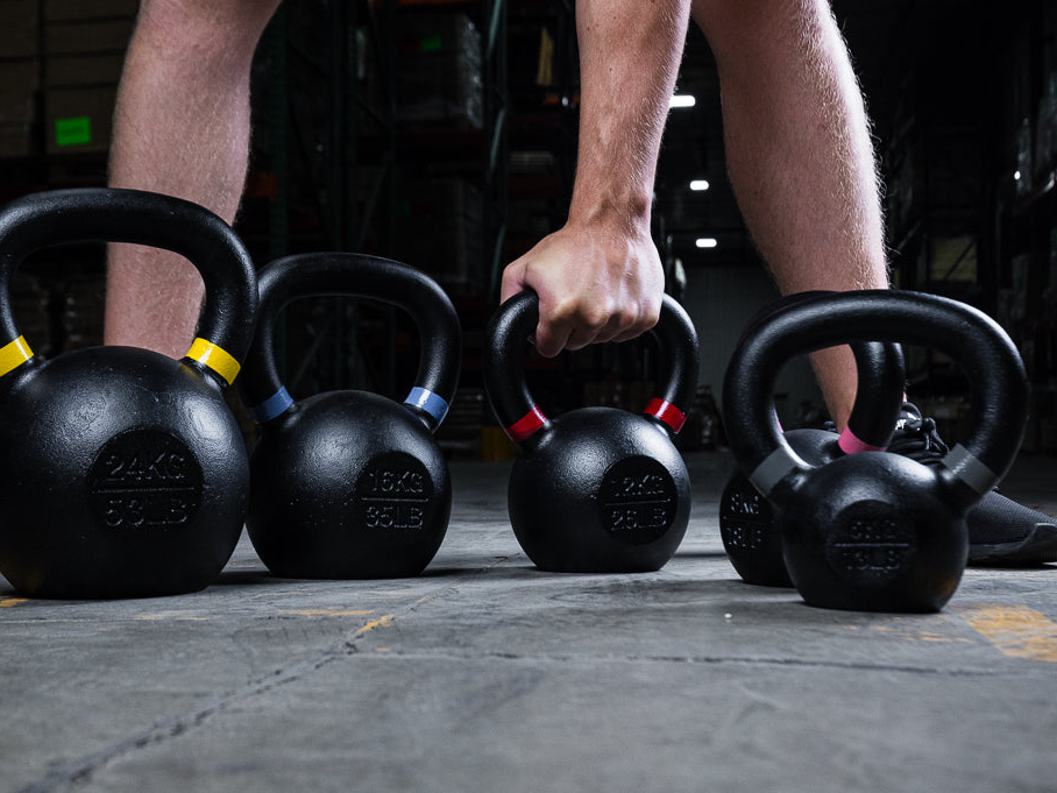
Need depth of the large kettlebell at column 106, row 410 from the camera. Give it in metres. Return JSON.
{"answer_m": 1.31}
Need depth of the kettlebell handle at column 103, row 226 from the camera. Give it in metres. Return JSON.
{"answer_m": 1.36}
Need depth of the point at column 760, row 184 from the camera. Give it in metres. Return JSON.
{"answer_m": 1.69}
